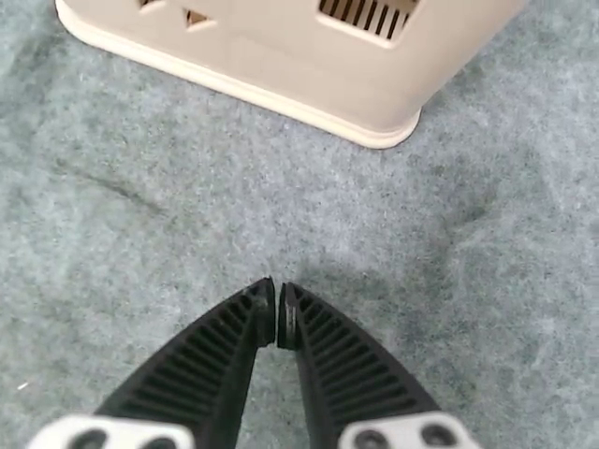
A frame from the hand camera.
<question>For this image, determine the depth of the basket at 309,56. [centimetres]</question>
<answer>The z-distance from the camera to the basket at 309,56 is 12.8 cm.</answer>
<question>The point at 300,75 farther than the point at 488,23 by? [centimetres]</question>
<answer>The camera's distance to the point at 300,75 is greater than its distance to the point at 488,23 by 3.9 cm.</answer>
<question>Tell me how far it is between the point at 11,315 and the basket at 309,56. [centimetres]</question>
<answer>The vector from the point at 11,315 to the basket at 309,56 has a length of 12.3 cm.</answer>
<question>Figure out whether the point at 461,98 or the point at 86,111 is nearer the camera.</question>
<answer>The point at 86,111 and the point at 461,98 differ in depth, and the closer of them is the point at 86,111.</answer>
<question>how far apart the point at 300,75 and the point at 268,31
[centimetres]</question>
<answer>The distance from the point at 300,75 to the point at 268,31 is 2.0 cm.</answer>
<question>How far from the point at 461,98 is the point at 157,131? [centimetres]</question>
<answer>A straight line from the point at 157,131 to the point at 461,98 would be 12.3 cm long.</answer>
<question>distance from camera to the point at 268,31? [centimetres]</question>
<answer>The depth of the point at 268,31 is 12.3 cm.</answer>
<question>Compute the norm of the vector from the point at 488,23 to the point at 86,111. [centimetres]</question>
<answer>The 3D distance between the point at 488,23 and the point at 86,111 comes to 13.2 cm.</answer>
